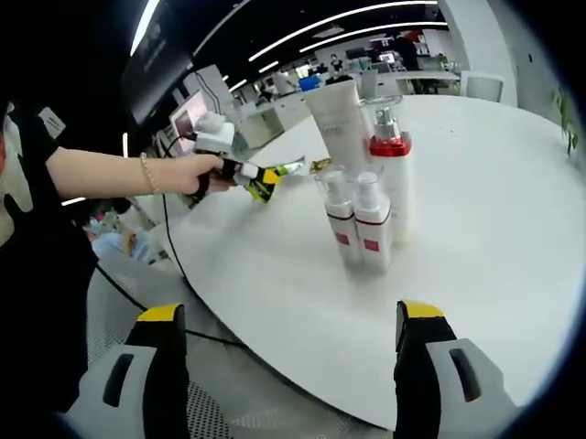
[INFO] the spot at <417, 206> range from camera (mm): 240
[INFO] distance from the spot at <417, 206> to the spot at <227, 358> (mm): 338
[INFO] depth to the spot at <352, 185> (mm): 147
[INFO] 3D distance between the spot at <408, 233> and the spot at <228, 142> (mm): 313
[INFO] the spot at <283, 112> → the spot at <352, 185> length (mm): 3026
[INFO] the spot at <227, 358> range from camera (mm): 197
